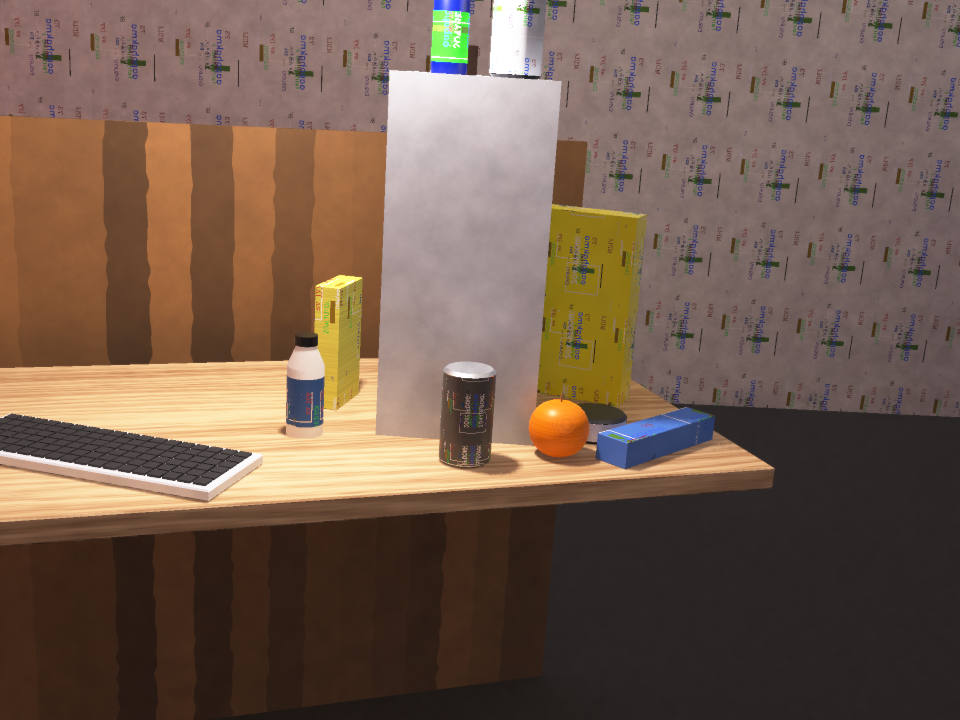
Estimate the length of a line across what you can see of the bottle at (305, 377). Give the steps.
Actual span: about 14.0 cm
Opposite edges: (304, 438), (306, 332)
Apparent span = sqrt((306 - 304)^2 + (438 - 332)^2) = 106 px
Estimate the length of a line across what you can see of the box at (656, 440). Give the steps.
Actual span: about 5.5 cm
Opposite edges: (650, 418), (661, 456)
Apparent span = sqrt((661 - 650)^2 + (456 - 418)^2) = 40 px
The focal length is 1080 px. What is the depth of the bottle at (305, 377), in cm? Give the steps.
Distance from the camera = focal length * actual span / apparent span = 1080 * 14.0 / 106 = 142.6 cm
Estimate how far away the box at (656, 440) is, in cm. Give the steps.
Distance from the camera = focal length * actual span / apparent span = 1080 * 5.5 / 40 = 148.5 cm
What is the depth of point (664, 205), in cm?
401.2
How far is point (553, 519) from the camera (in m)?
2.14
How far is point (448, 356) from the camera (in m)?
1.41
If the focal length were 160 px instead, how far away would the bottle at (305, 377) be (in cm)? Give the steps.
Distance from the camera = focal length * actual span / apparent span = 160 * 14.0 / 106 = 21.1 cm
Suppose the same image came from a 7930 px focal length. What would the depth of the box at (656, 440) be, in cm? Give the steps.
Distance from the camera = focal length * actual span / apparent span = 7930 * 5.5 / 40 = 1090.4 cm
